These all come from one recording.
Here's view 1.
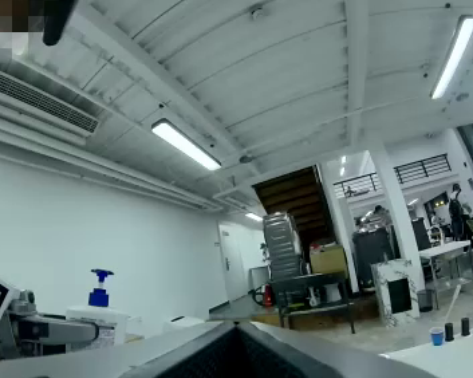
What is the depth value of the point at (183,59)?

1.71 m

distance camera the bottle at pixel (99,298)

0.24 m

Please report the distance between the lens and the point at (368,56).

1.82 m

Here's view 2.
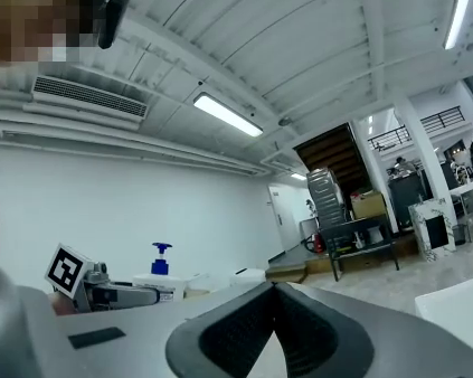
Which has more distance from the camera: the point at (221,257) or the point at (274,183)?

the point at (274,183)

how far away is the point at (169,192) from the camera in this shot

2.76 m

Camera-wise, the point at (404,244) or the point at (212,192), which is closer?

the point at (404,244)

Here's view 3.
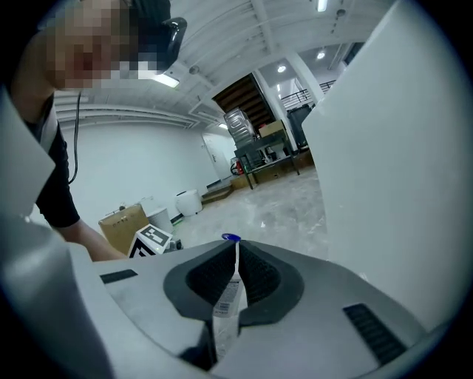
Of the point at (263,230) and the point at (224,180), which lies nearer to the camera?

the point at (263,230)

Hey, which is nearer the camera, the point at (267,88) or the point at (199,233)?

the point at (199,233)

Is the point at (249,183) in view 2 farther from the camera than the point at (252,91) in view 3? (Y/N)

Y

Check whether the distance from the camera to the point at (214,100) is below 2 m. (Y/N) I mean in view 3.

N

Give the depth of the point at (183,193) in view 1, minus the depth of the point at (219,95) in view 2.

1.36 m

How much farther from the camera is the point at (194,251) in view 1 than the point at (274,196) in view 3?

2.62 m

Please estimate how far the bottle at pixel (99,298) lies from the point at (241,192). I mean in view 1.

4.53 m

